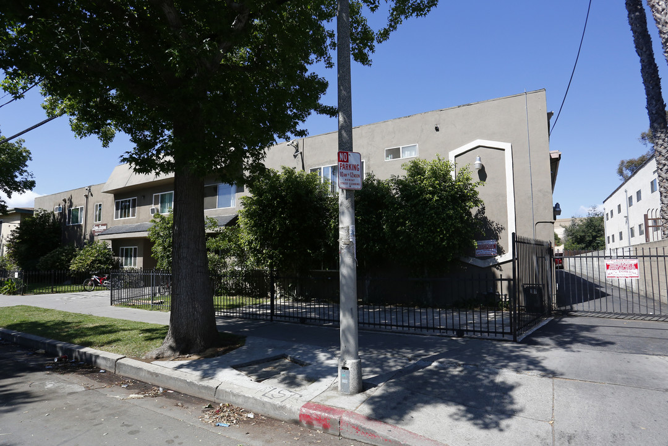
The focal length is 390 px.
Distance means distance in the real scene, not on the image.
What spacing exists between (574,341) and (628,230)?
2698cm

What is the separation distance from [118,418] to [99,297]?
15805 millimetres

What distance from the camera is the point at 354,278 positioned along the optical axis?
17.7ft

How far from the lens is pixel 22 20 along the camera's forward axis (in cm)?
672

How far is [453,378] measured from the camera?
18.8 feet

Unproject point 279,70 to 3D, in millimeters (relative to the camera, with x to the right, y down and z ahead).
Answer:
(-1231, -3454, 8852)

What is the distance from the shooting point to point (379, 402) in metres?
4.97

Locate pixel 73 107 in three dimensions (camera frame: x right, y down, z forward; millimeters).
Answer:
(-6108, -2703, 9117)

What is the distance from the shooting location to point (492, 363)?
6363 millimetres

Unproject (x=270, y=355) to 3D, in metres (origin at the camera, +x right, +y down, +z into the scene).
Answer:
(-1.18, 2.45, 7.23)

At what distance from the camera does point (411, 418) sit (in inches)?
180

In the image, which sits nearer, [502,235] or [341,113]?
[341,113]

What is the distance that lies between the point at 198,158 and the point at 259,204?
8036 mm

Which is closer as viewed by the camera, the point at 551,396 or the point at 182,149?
the point at 551,396

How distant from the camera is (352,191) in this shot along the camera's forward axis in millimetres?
5621

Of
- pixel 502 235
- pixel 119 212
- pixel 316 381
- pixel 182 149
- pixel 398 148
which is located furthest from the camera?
pixel 119 212

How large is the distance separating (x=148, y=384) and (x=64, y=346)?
3.35 m

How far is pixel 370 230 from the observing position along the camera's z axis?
45.8 feet

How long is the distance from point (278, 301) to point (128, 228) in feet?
48.6

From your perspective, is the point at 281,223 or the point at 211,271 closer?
the point at 281,223

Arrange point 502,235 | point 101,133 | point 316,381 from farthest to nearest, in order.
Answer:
point 502,235 → point 101,133 → point 316,381

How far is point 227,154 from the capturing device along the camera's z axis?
796 centimetres

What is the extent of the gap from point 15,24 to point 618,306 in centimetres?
1764
